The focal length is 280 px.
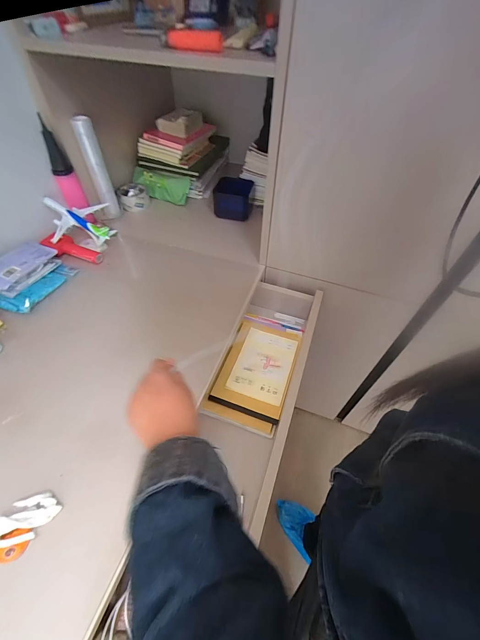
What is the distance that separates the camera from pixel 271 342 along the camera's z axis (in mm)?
697

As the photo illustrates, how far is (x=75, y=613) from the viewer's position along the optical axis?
0.559m

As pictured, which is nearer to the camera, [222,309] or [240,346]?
[240,346]

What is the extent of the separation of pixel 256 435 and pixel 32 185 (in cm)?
77.3

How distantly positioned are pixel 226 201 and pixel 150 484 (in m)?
0.777

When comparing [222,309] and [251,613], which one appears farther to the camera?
[222,309]

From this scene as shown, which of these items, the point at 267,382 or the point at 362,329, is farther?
the point at 362,329

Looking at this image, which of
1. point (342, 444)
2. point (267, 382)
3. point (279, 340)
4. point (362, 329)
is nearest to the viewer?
point (267, 382)

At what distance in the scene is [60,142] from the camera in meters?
0.686

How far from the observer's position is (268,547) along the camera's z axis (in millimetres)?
994

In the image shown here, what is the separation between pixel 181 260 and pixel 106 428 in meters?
0.532

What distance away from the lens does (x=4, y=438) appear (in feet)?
2.147

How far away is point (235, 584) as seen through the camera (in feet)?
0.607

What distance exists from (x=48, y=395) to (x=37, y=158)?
1.878 ft

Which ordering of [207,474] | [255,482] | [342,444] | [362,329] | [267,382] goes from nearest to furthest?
[207,474] < [255,482] < [267,382] < [362,329] < [342,444]

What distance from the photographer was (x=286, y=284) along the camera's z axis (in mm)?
769

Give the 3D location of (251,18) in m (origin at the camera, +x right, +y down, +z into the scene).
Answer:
(0.027, -0.730, 0.689)

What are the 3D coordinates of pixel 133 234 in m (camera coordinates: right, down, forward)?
(-0.301, -0.241, 0.803)

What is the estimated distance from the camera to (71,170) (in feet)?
2.363

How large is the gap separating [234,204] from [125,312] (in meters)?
0.446

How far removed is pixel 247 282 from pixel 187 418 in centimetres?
55.4

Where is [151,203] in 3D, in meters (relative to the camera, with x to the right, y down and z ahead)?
(-0.275, -0.362, 0.889)

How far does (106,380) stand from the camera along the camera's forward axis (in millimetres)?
821
